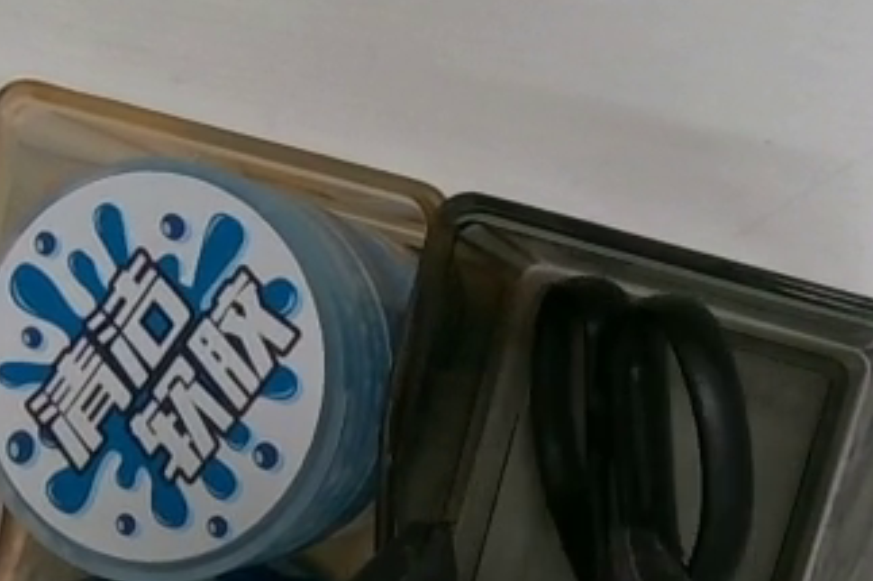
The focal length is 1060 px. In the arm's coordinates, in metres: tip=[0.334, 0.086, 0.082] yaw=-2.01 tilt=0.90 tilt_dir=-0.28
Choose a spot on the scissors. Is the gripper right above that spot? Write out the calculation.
Scissors: at (606, 395)
Going straight down, the gripper lands at: (595, 515)
Error right in the picture ~ 0.004 m
Error up in the picture ~ 0.022 m
Picture right, in the arm's axes = (cos(yaw), sin(yaw)) = (cos(-2.01), sin(-2.01)) = (-0.425, -0.905)
Picture up, in the arm's axes = (-sin(yaw), cos(yaw)) = (0.905, -0.425)
Move = error right * picture right + error up * picture up = 0.004 * (-0.425, -0.905) + 0.022 * (0.905, -0.425) = (0.018, -0.013) m
New position = tip + move = (0.334, 0.086) + (0.018, -0.013) = (0.352, 0.073) m
Length of the move = sqrt(0.018**2 + (-0.013)**2) = 0.022 m
Lined up (within 0.02 m)? 0.022 >= 0.02, so no
